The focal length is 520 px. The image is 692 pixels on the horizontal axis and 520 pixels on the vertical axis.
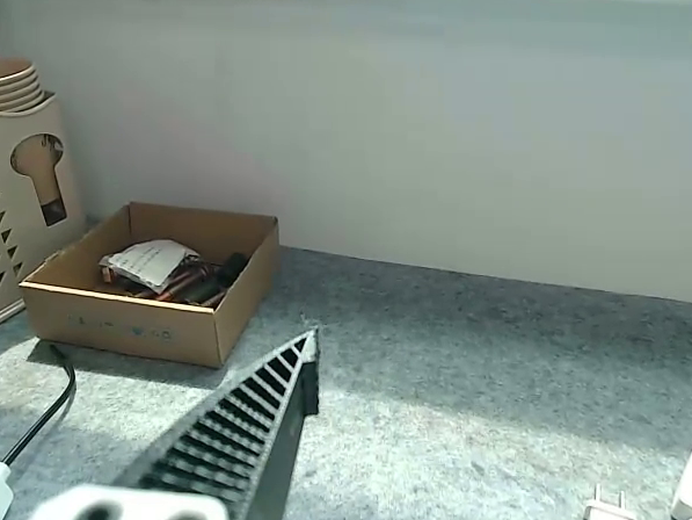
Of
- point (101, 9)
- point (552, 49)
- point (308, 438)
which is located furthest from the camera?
point (101, 9)

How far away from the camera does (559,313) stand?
441 millimetres

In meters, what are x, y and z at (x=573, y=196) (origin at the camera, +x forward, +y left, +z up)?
(0.438, -0.189, 0.053)

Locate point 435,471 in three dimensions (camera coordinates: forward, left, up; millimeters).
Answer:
(301, -51, -122)

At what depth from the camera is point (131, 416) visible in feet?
1.09

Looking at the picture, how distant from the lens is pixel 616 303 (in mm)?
457

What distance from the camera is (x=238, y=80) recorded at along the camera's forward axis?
457mm

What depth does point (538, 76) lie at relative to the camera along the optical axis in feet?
1.31

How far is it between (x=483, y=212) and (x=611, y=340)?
0.14 meters

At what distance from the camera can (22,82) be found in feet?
1.32

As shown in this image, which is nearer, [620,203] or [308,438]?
[308,438]

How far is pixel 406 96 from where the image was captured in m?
0.43

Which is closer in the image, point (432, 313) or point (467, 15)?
point (467, 15)

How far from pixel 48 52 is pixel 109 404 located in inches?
13.53

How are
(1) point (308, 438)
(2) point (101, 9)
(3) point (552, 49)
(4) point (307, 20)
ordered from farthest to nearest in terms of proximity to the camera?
(2) point (101, 9)
(4) point (307, 20)
(3) point (552, 49)
(1) point (308, 438)

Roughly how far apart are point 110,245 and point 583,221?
1.351 ft

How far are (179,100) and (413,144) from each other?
0.22 m

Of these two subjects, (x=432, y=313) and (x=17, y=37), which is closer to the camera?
(x=432, y=313)

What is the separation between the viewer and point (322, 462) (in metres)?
0.30

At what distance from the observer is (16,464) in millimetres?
298

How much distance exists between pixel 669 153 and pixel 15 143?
0.50m

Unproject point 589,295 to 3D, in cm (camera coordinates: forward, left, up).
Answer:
(46.6, -21.6, -3.1)

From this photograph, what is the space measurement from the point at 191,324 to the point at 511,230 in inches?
11.13
